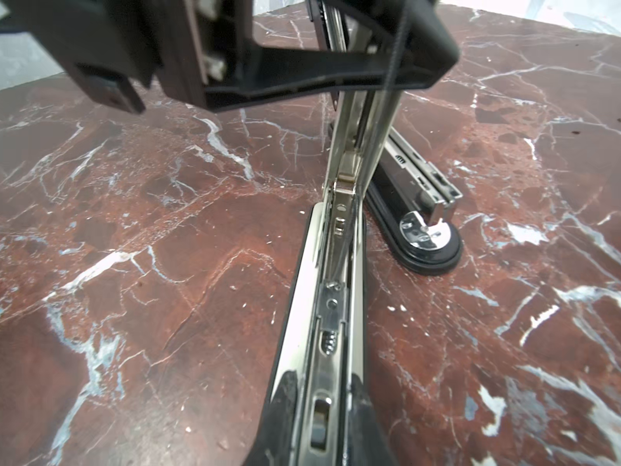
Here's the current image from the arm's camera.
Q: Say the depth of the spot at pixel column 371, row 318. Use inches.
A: 5.4
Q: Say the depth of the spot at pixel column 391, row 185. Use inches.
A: 7.1
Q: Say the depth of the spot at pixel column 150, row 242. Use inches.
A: 7.1
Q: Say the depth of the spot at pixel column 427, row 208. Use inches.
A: 5.3
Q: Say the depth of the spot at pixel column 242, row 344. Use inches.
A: 5.3
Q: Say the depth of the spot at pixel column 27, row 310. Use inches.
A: 6.2
